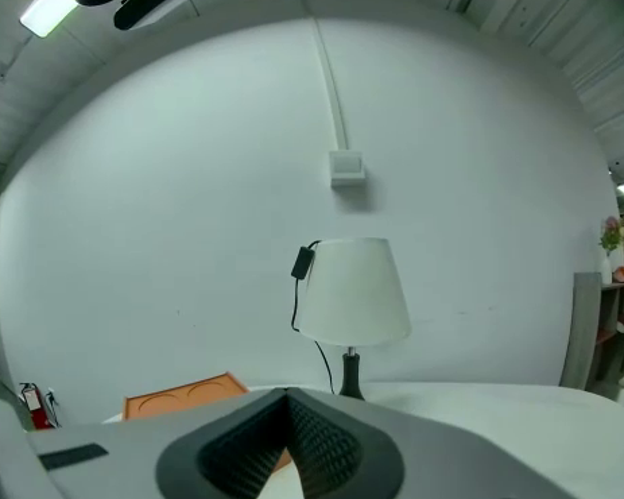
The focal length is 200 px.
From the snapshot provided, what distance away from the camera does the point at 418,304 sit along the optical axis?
20.48 inches

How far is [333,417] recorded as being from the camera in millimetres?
62

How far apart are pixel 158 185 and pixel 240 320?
1.717 feet

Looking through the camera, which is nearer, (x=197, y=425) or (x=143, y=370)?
(x=197, y=425)

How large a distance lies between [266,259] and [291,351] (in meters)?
0.259

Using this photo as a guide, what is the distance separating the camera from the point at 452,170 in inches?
22.39

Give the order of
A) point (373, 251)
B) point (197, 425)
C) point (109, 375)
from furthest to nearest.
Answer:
point (109, 375) → point (373, 251) → point (197, 425)

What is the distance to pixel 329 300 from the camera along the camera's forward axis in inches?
12.60

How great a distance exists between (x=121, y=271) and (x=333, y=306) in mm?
722

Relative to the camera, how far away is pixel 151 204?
1.819 ft

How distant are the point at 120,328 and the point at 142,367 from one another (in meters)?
0.165

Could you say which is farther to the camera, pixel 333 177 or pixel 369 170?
pixel 369 170

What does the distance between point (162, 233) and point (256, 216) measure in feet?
1.034

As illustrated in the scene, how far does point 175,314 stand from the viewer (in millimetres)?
510

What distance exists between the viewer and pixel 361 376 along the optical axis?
0.491 meters

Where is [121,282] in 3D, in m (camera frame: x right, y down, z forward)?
(-0.654, 0.091, 0.522)

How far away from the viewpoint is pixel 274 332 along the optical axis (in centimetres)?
50.8

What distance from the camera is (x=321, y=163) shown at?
56.5 cm

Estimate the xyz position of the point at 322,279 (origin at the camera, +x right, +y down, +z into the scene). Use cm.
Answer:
(1.9, 5.0, 33.9)

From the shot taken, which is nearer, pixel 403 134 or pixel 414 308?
pixel 414 308

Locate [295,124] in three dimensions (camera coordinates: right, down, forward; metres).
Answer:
(-0.040, -0.377, 0.582)

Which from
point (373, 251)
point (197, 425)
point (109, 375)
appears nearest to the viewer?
point (197, 425)

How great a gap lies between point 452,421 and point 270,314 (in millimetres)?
495
